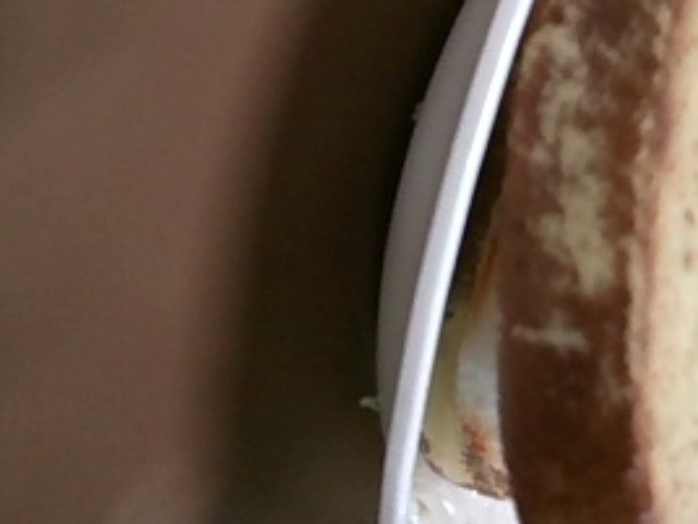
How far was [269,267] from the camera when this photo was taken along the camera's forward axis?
0.476 feet

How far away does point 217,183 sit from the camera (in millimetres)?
132

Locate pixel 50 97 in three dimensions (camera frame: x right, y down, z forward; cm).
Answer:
(-3.0, -1.7, 10.6)

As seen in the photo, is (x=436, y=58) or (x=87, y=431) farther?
(x=436, y=58)

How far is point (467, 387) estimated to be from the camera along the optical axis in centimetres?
14.5

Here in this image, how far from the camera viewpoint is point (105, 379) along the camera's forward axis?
0.124 m

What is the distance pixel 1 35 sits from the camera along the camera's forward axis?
100 mm

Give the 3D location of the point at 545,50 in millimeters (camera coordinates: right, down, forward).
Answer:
(25, -27, 124)

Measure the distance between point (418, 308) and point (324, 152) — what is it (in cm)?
3.6

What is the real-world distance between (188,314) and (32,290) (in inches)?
1.02

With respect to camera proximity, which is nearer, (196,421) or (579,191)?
(579,191)

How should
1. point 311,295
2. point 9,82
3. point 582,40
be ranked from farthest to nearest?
point 311,295, point 582,40, point 9,82

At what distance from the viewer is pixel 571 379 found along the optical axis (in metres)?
0.123

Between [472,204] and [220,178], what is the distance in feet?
0.109

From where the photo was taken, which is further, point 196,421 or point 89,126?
point 196,421

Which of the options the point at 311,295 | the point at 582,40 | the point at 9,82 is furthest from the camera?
the point at 311,295

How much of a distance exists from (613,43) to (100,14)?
0.197ft

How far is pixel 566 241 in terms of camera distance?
0.121m

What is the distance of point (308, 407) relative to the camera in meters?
0.164

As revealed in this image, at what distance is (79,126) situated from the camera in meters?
0.111

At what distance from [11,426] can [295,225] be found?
0.050m

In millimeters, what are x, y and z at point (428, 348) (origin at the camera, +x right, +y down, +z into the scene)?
(10, 10, 123)

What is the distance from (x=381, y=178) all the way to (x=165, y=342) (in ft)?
0.164
